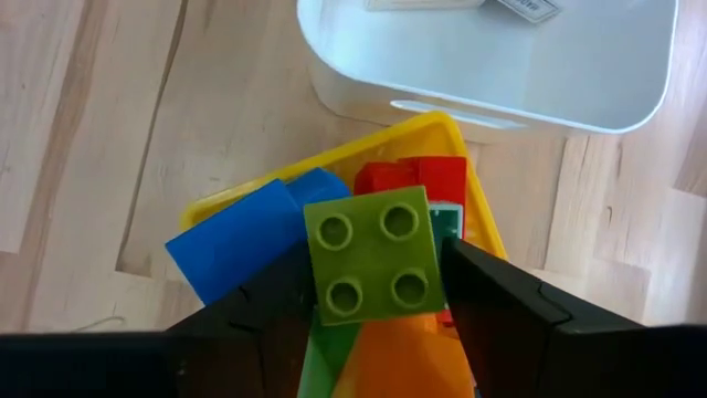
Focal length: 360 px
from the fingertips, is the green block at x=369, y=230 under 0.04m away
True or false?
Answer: true
